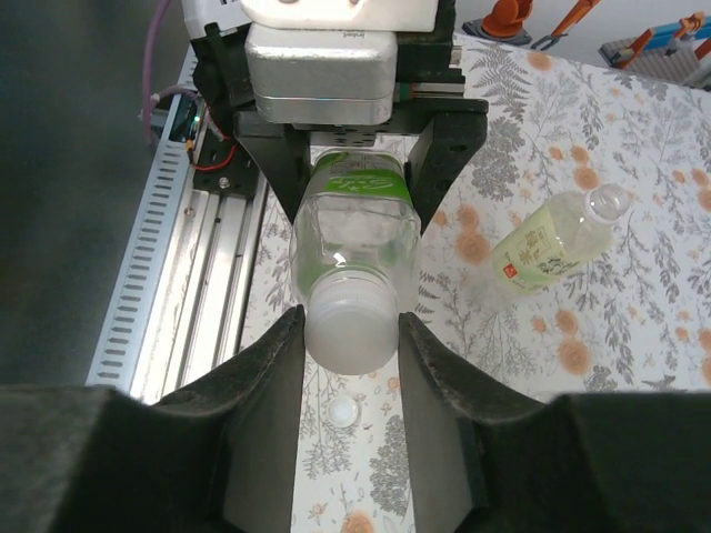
Which side, right or left, should the arm veer to avoid clipping the yellowish bottle near (x=567, y=233)? -> left
If I exchange the positions of the yellowish bottle near (x=567, y=233) and the small round whitish screw cap near (x=344, y=410), which way does the small round whitish screw cap near (x=344, y=410) travel in this photo, right or left? -> right
